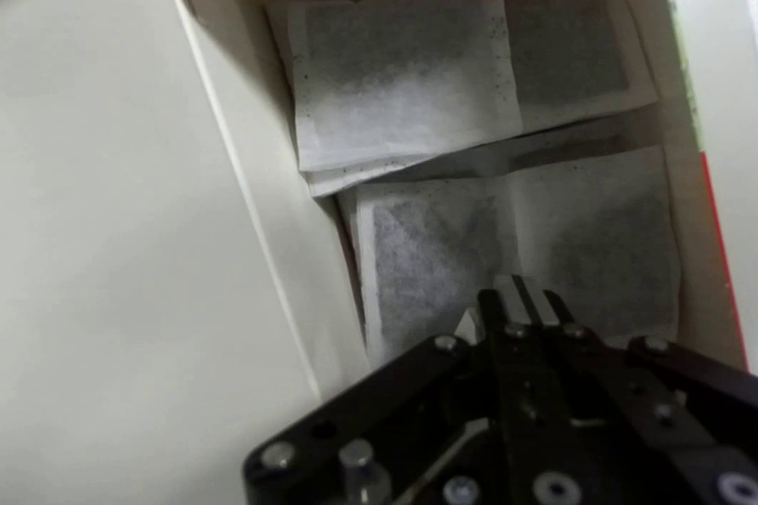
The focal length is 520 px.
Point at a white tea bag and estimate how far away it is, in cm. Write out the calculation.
Pixel: (400, 56)
Opposite edges: (294, 87), (511, 70)
Apparent size = √((511 − 294)² + (87 − 70)²) = 218 px
Actual size ≈ 8.0 cm
Depth = focal length × actual size ÷ apparent size = 520 × 8.0 ÷ 218 = 19.1 cm
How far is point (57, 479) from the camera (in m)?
0.16
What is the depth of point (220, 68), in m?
0.15
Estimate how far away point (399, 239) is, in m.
0.21
